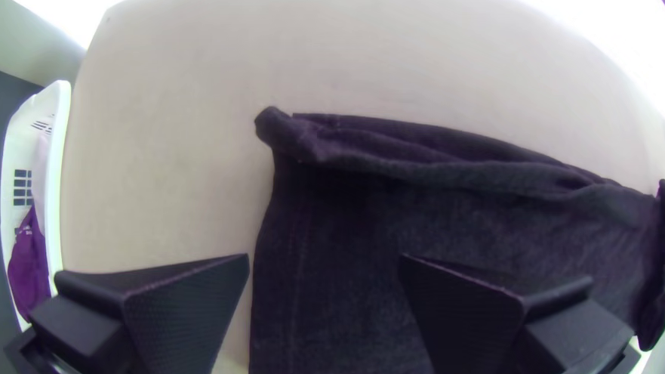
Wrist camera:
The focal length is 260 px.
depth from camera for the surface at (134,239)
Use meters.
0.147 m

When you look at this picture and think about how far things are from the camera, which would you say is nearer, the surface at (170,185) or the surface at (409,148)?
the surface at (409,148)

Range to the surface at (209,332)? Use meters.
0.071 m

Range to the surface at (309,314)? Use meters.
0.130 m

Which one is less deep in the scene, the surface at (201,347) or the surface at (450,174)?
the surface at (201,347)

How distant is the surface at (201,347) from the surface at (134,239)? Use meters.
0.132 m

